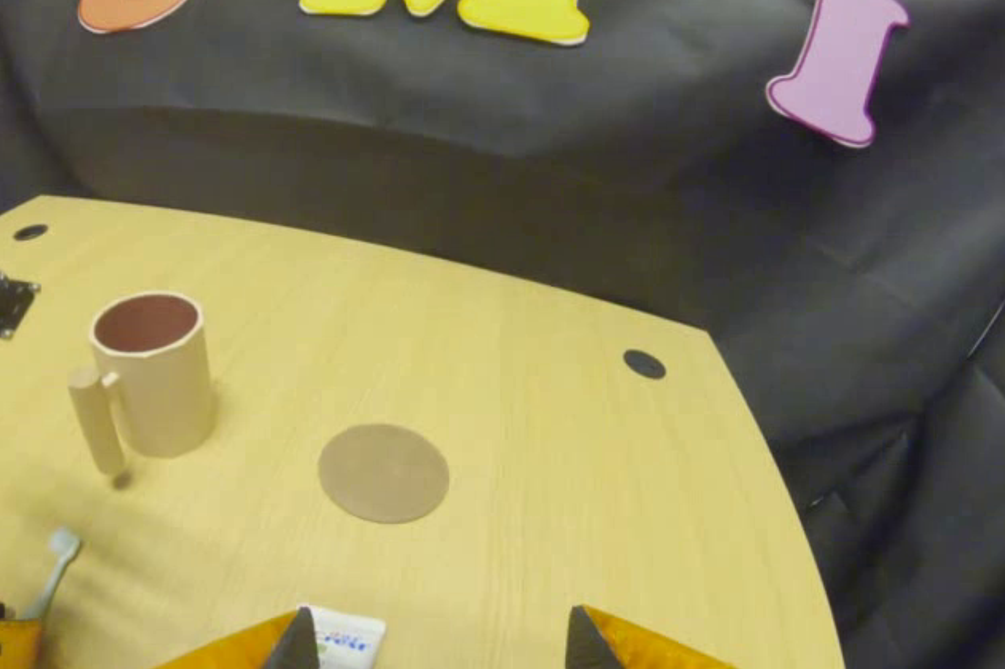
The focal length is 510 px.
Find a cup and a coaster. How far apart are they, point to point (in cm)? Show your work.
Cup: at (148, 386), depth ≈ 27.2 cm
Coaster: at (381, 465), depth ≈ 35.7 cm
Offset in the image plane ≈ 14.9 cm
Depth offset = 35.7 − 27.2 = 8.5 cm
Total distance = √(offset in the image plane² + depth offset²) = √(14.9² + 8.5²) = 17.2 cm
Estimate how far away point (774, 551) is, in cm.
35.5
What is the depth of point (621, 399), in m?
0.49
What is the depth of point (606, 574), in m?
0.32
